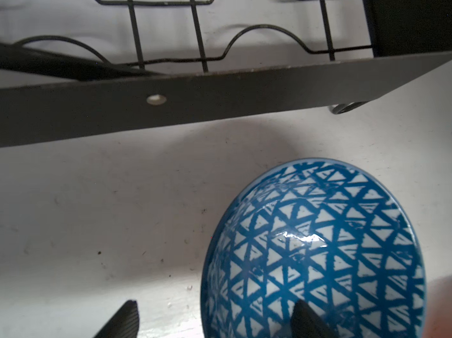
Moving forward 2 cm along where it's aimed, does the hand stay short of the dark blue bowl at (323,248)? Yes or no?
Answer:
Yes
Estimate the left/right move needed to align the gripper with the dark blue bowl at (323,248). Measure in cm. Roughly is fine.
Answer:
Right 7 cm
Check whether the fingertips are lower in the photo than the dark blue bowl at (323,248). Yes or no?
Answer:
Yes
